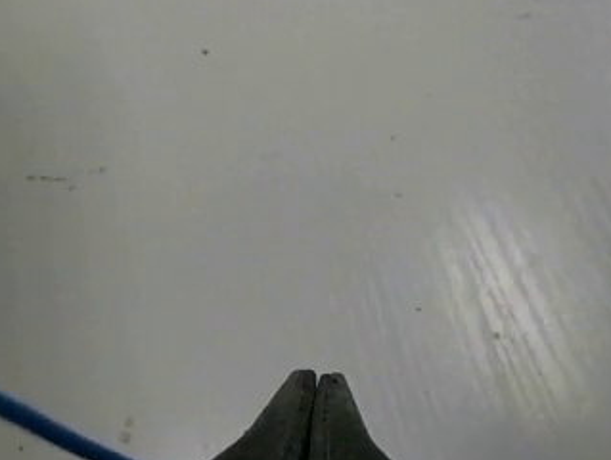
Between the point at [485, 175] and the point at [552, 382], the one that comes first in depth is the point at [552, 382].
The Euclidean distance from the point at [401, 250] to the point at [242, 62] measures 12.0 cm.
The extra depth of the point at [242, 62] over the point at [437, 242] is 7.3 cm.
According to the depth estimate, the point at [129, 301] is 28.8 cm from the camera.
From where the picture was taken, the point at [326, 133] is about 29.5 cm away.
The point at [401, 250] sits 25.9 cm from the camera.
